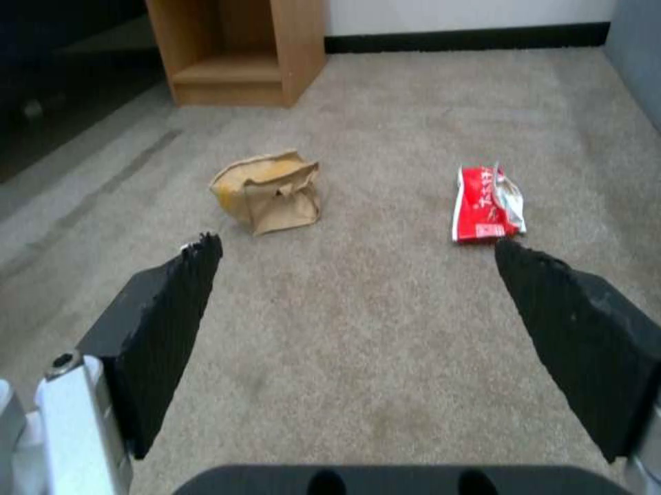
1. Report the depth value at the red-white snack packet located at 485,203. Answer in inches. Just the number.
21.3
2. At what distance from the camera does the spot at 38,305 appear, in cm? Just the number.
53.2
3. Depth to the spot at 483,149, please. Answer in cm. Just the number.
68.1
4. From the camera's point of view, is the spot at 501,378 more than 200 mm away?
Yep.
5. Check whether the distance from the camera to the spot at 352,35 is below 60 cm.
Nope.
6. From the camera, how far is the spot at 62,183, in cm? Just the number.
80.5
